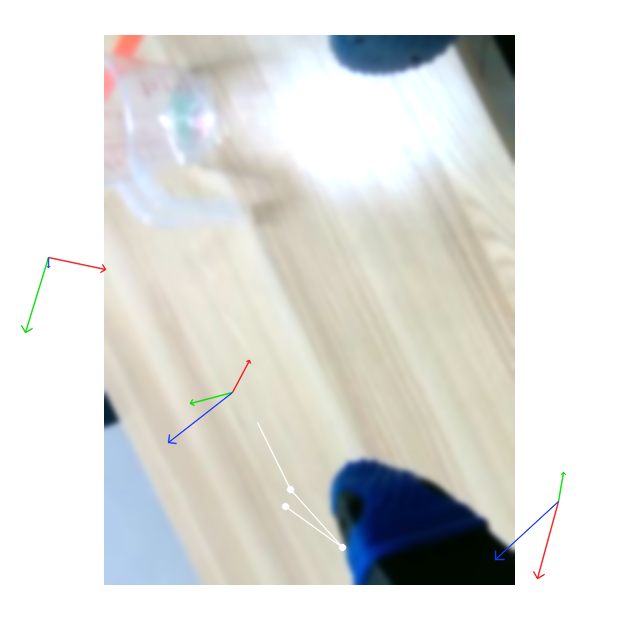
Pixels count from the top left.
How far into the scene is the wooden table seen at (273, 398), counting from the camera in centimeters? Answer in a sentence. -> The depth is 45.1 cm.
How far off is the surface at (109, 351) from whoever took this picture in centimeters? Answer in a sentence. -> Its depth is about 62.8 cm.
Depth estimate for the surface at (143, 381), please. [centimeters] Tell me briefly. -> Close to 59.4 cm.
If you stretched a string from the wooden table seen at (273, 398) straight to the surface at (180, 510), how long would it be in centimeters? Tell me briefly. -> About 28.6 cm apart.
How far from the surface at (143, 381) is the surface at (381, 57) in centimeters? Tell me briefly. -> Roughly 55.0 cm in a straight line.
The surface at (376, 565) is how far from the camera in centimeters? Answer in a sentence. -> The camera is 8.1 cm from the surface at (376, 565).
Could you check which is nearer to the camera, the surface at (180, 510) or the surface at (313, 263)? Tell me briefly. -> Closer: the surface at (313, 263)
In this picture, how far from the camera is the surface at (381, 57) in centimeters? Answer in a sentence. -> Its depth is about 10.3 cm.
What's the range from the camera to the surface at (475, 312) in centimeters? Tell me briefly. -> 30.3 cm from the camera.
